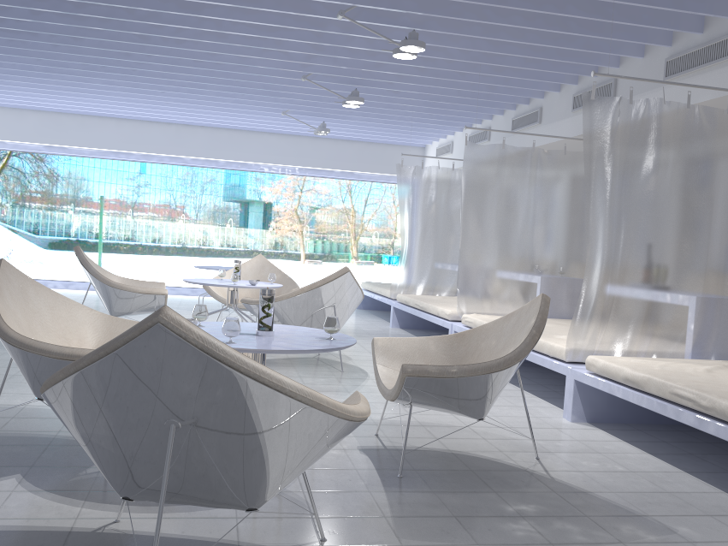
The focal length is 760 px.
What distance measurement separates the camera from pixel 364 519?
2.55 m

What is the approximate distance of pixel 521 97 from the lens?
771 centimetres

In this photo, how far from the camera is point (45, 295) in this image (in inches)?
134

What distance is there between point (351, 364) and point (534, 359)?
1.53 metres

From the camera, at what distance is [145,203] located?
492 inches

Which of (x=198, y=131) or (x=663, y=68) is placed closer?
(x=663, y=68)

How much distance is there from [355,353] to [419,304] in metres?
1.33

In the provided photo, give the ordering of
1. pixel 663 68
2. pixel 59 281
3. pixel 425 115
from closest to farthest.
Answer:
pixel 663 68 < pixel 425 115 < pixel 59 281

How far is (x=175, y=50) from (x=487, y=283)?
3.41 metres

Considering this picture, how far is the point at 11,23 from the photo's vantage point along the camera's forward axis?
20.0 ft

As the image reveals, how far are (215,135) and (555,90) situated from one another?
18.1 feet

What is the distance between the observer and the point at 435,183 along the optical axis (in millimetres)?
8652

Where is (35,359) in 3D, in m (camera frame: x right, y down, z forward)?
(-1.22, 0.32, 2.81)

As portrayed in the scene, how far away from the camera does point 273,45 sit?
6.17 meters

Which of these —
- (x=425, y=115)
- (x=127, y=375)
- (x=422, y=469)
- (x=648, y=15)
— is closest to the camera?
(x=127, y=375)

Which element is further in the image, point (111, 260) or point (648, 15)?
point (111, 260)

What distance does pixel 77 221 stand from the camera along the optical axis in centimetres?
1229

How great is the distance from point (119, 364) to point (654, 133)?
140 inches

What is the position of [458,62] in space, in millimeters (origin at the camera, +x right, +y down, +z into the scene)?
(802, -1789, 6480)

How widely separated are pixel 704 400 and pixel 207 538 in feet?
6.93

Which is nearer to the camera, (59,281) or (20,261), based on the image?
(59,281)

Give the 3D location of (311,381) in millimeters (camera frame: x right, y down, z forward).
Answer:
(-345, 715, 5003)

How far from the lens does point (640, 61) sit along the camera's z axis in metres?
5.72
